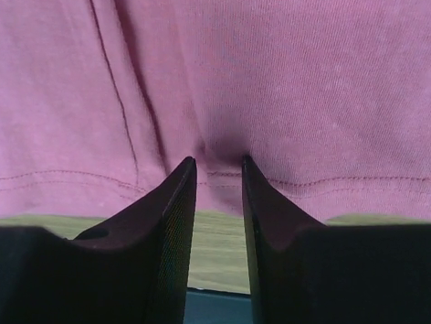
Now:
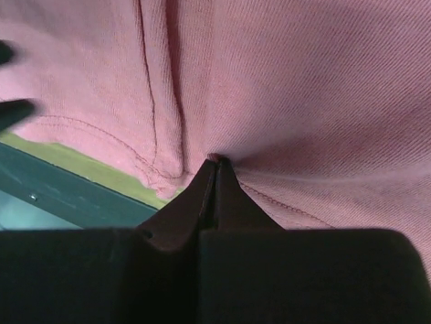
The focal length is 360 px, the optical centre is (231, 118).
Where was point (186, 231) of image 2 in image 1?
on the gripper
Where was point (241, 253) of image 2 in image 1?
on the gripper
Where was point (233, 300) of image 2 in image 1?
on the gripper
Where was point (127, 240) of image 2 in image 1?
on the gripper
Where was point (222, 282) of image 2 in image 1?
on the gripper
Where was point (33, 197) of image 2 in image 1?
out of view
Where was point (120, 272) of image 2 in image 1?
on the gripper
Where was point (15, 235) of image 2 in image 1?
on the gripper
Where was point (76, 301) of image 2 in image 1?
on the gripper
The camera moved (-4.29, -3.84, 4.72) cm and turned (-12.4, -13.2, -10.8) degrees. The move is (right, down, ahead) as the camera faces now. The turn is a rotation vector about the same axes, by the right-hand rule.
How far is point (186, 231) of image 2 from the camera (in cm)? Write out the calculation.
In image 1: it moves with the camera, so can't triangulate
Estimated depth ≈ 7.7 cm
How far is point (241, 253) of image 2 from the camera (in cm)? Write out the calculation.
In image 1: it moves with the camera, so can't triangulate
Estimated depth ≈ 3.3 cm
